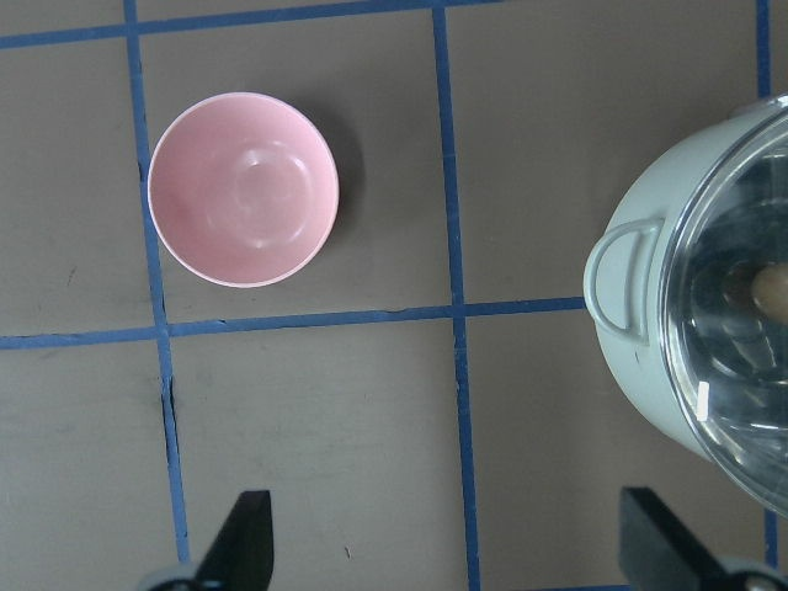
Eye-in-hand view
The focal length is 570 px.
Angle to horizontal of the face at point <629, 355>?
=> approx. 87 deg
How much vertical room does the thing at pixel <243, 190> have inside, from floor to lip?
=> approx. 0.047m
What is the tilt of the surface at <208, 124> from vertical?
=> approx. 31 deg
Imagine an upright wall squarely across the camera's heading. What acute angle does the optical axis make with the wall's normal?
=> approx. 85 deg
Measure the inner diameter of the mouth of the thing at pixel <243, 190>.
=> approx. 0.125m
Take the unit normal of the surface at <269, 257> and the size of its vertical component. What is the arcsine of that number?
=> approx. 33 deg
